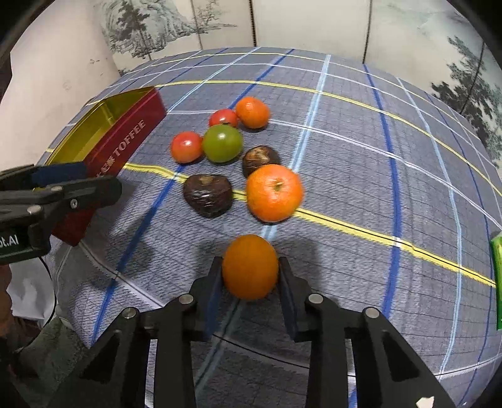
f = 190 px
In a depth map where nearer surfaces are rendered brighter, which of the green fruit near (222,143) or the orange near (250,268) would appear darker?
Answer: the green fruit
Pulled directly away from the camera, would the orange near (250,268) lead the way ahead of the green fruit near (222,143)?
Answer: no
